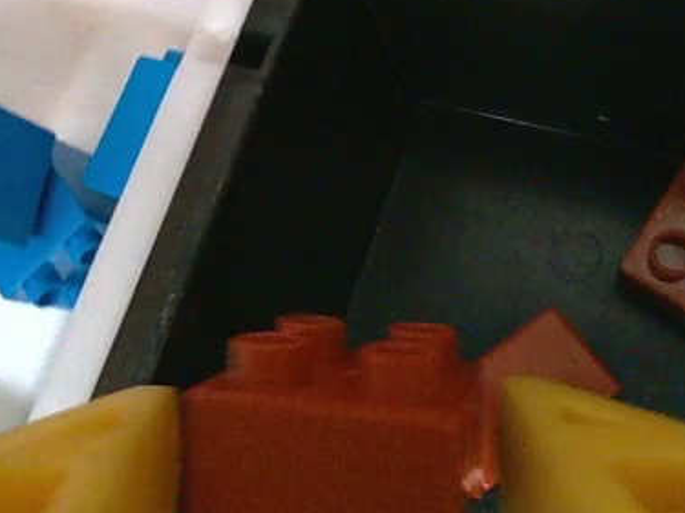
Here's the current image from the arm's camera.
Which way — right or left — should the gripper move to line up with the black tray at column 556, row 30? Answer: right
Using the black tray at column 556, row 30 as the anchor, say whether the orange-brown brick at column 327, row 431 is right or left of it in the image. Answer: left
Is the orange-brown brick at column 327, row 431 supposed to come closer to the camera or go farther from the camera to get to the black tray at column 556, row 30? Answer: farther
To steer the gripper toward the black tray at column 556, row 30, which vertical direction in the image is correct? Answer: up
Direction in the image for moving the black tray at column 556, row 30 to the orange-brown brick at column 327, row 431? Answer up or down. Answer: down
